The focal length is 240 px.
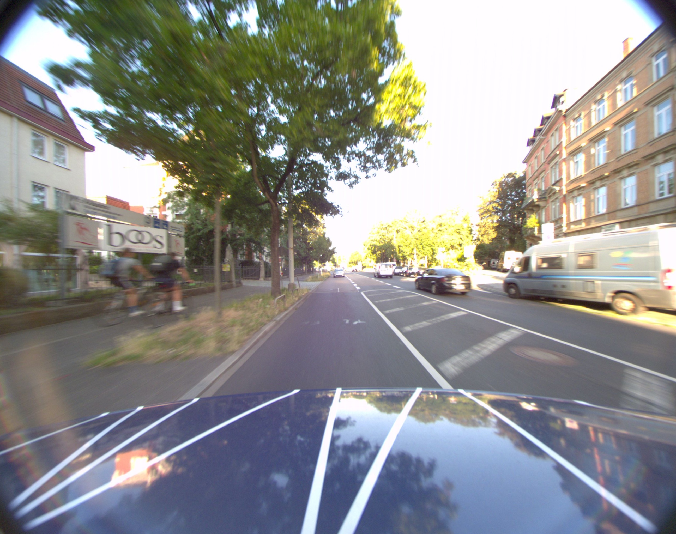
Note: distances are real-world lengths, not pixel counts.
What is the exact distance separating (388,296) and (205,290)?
30.3ft

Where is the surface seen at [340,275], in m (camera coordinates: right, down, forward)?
(0.24, 0.90, 37.09)

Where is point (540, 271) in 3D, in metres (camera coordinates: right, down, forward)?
(8.09, 0.09, 9.53)

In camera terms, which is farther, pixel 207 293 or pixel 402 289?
pixel 402 289

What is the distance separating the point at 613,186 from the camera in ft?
59.6

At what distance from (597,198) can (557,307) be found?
1868 centimetres

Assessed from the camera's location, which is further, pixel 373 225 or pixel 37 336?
pixel 373 225

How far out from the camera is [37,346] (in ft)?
14.9

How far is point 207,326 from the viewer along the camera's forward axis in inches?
225

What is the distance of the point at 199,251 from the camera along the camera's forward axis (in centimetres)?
2392

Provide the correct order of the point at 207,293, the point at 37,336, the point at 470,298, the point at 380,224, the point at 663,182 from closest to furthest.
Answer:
the point at 37,336
the point at 470,298
the point at 207,293
the point at 663,182
the point at 380,224

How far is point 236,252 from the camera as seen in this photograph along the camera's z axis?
26004mm

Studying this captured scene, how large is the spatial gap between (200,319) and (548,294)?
1238 centimetres

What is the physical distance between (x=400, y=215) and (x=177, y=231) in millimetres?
48024

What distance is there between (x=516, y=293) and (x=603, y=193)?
1723 cm

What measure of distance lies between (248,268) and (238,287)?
9.36 metres

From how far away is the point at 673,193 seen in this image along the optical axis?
14.3m

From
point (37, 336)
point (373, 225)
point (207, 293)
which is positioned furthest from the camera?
point (373, 225)

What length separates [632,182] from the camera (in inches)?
662

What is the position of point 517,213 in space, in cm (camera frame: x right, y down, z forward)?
(2872, -898, 3831)

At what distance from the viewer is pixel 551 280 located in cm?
912

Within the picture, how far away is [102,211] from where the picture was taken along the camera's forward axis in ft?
27.3

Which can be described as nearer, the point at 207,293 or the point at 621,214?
the point at 207,293
